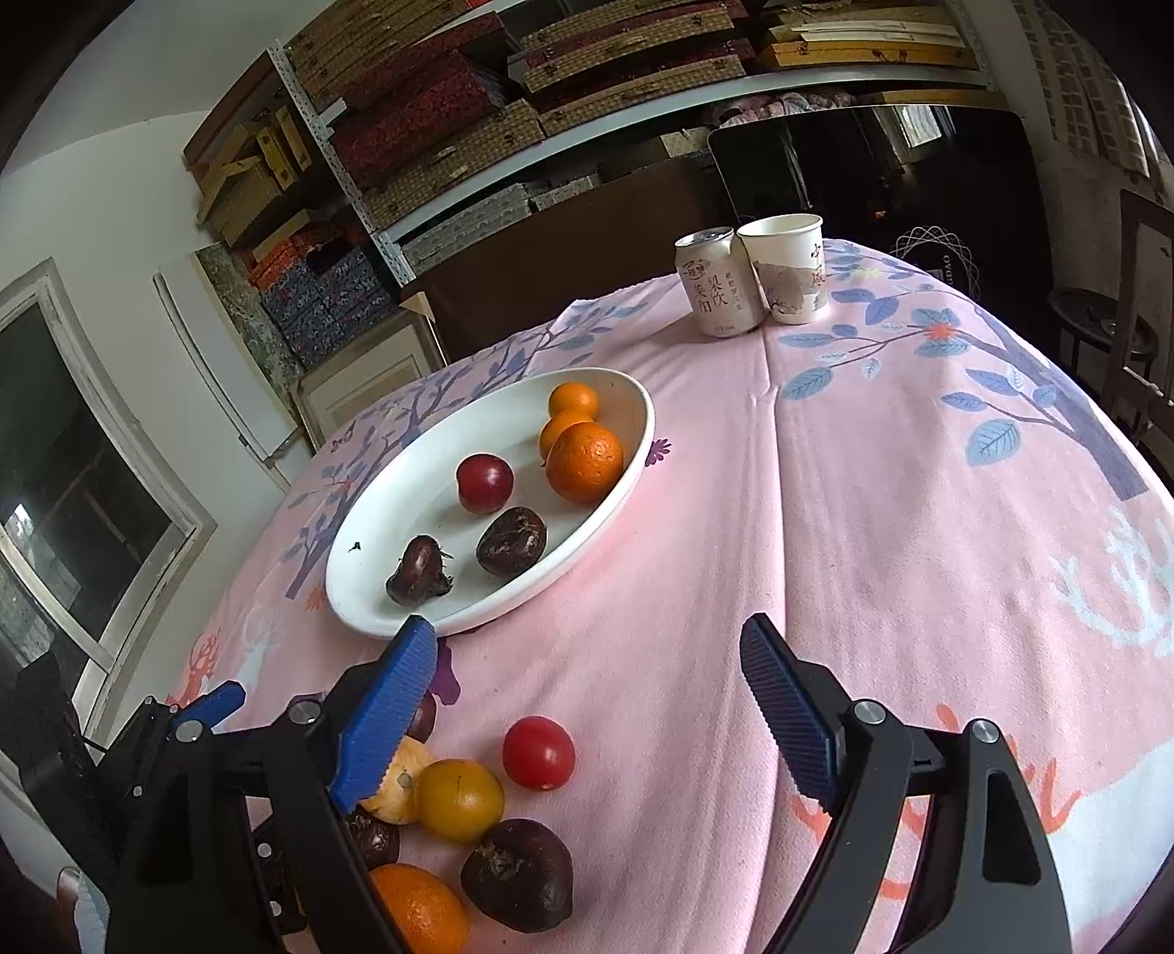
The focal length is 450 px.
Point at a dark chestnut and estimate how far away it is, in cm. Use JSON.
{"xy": [511, 544], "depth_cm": 23.0}
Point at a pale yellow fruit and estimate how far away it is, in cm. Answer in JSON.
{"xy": [393, 803], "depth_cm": 14.3}
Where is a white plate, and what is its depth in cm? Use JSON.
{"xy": [409, 498], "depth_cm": 36.6}
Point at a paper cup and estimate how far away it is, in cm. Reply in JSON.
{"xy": [784, 246], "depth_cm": 28.3}
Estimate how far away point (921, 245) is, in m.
0.749
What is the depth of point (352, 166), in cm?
82.1
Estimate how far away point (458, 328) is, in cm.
118.9
